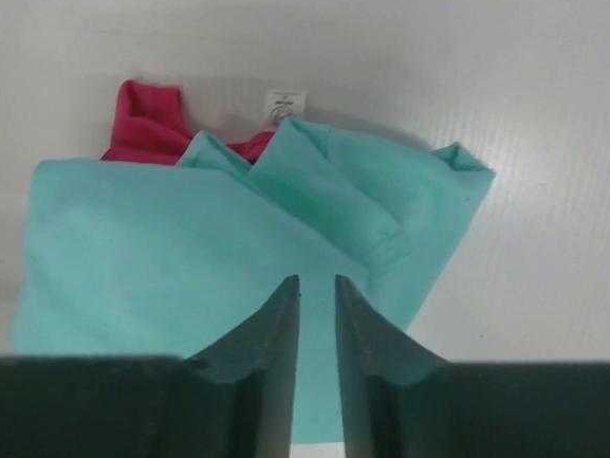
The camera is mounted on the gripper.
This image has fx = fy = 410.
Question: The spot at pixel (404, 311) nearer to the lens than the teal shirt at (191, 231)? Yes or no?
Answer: No

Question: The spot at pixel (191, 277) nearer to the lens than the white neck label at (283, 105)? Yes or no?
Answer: Yes

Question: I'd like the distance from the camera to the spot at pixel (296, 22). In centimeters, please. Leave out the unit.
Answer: 24.7

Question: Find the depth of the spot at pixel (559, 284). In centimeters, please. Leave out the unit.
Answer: 26.8

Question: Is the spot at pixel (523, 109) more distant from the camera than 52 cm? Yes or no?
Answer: No

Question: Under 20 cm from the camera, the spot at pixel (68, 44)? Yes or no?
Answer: No

